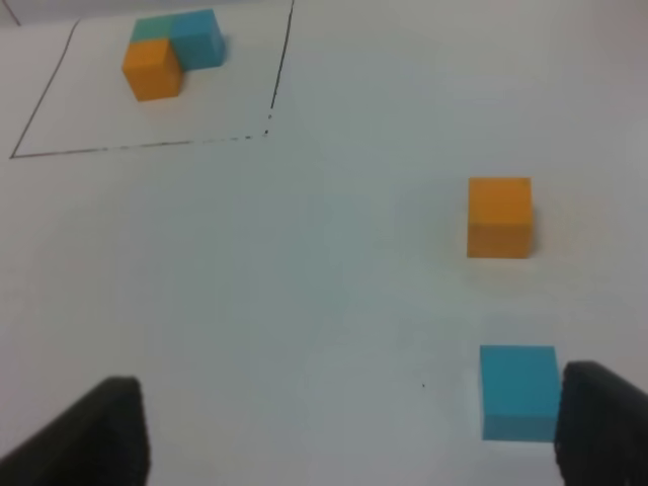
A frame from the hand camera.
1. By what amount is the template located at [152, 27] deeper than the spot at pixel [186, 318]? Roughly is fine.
138mm
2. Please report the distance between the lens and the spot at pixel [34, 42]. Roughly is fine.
636mm
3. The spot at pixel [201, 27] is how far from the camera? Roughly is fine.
532mm
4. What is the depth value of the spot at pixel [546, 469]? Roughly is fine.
320mm
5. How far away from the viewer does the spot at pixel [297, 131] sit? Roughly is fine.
503mm
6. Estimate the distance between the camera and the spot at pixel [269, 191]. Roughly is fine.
466mm
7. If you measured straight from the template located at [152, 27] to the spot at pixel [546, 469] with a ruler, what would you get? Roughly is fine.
462mm
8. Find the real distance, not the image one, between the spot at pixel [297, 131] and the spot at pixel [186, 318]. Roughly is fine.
184mm
